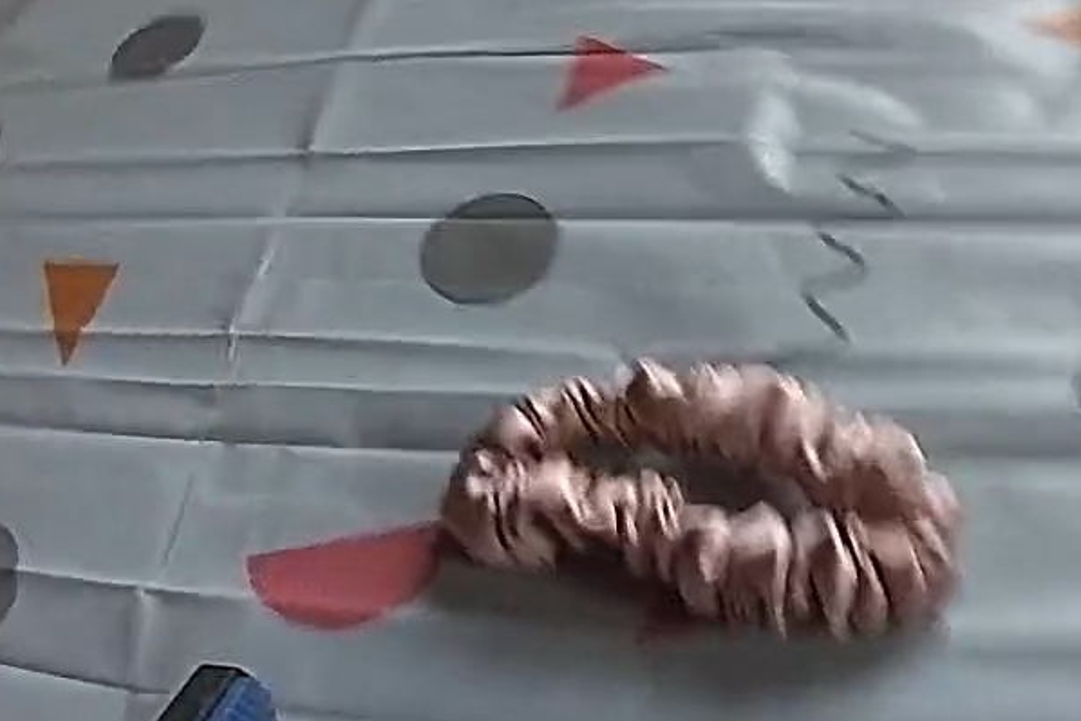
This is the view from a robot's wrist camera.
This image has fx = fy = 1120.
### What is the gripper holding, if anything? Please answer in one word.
Nothing

### From end to end, how long is the scrunchie at (711, 524)?
~0.084 meters.

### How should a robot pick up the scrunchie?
Pinch one side of the gathered fabric band gently and lift it straight up.

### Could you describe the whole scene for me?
A shiny, pinkish-brown scrunchie lies on a creased, pale grey sheet printed with coloured shapes such as circles and triangles. A dark and blue object pokes in at the bottom edge, and the picture is a little blurry.

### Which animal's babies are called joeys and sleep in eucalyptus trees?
The koala

